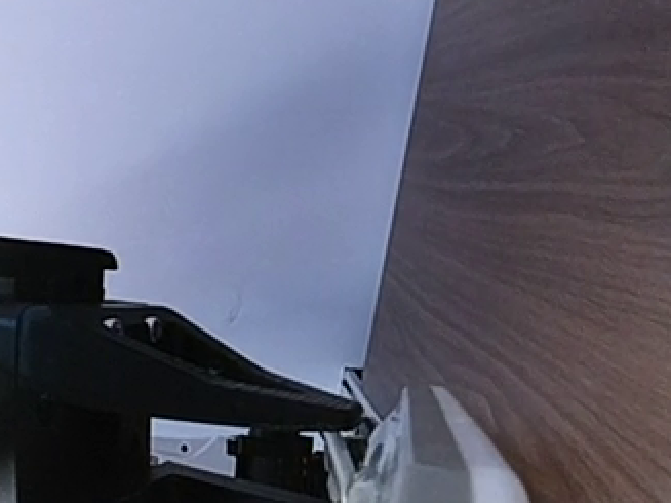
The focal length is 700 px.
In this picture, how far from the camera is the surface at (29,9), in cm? That's 68.1 centimetres.
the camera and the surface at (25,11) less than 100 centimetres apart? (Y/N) Y
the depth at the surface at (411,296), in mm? Its depth is about 630 millimetres.
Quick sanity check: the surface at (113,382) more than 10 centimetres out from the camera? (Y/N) Y
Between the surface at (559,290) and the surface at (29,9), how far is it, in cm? Approximately 62.0 centimetres.
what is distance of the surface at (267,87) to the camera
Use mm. Maybe 739 millimetres.
